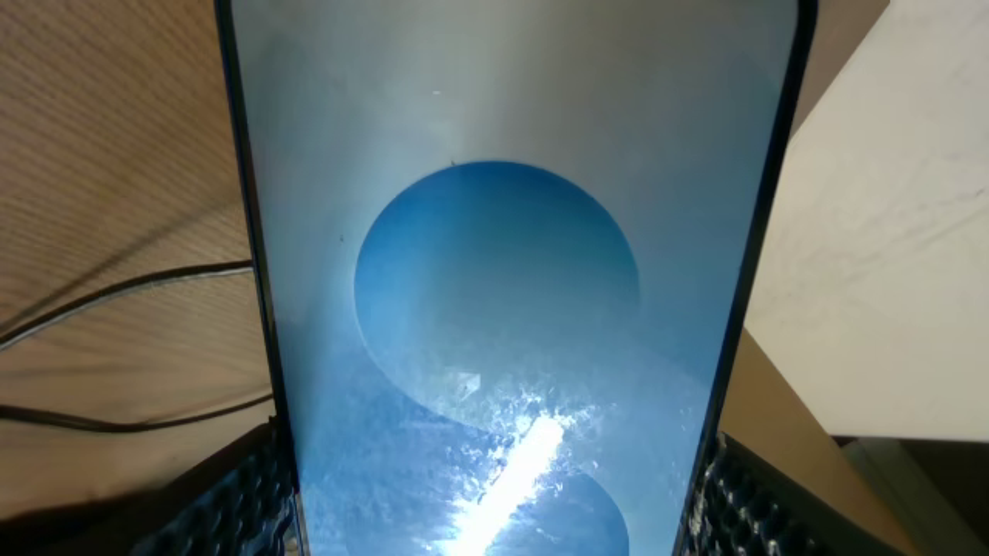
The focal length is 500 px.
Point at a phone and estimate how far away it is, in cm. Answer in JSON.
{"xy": [510, 153], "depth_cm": 7.0}
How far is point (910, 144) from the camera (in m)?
0.408
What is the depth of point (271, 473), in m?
0.083
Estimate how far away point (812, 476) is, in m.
0.822
